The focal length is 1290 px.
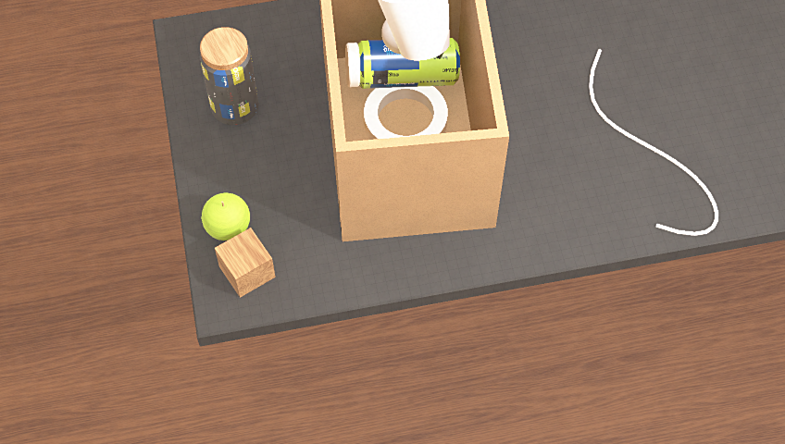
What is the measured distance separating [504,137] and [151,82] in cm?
155.6

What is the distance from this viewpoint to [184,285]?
8.663 feet

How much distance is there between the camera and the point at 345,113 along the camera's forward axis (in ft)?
5.789

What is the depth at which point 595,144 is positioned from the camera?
5.723 feet

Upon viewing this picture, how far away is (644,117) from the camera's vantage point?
1765 millimetres

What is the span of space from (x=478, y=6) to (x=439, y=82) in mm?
171

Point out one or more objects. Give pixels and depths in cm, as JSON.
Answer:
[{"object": "block", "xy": [245, 262], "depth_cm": 160.0}]

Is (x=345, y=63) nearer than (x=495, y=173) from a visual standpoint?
No

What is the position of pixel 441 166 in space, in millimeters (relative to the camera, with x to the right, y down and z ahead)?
(58, -66, 1532)

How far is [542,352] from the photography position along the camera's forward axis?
2.570 metres

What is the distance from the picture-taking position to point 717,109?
69.77 inches

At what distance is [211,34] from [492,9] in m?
0.429

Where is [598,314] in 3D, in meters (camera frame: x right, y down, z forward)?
(0.416, 0.186, 2.611)

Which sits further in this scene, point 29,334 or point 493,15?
point 29,334

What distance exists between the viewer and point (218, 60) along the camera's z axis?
1.636 m

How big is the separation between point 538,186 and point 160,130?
4.323 ft

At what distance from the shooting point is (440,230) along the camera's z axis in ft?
5.494

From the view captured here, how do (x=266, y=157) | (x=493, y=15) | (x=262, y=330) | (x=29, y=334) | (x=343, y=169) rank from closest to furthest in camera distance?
(x=343, y=169) < (x=262, y=330) < (x=266, y=157) < (x=493, y=15) < (x=29, y=334)
